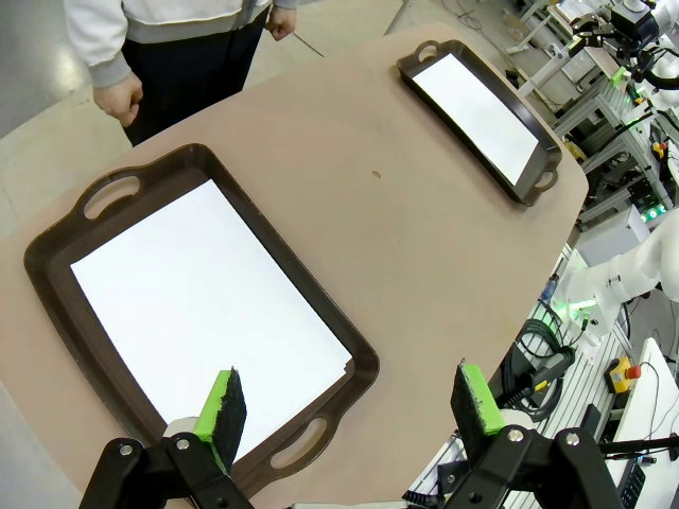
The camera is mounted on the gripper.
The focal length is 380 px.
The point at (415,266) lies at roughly 57 centimeters from the camera.
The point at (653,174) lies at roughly 168 centimeters from the camera.
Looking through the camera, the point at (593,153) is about 234 centimeters away.
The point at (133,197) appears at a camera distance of 44 centimeters.
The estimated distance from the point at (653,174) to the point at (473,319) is 204 centimeters.
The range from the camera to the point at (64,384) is 34 centimeters.
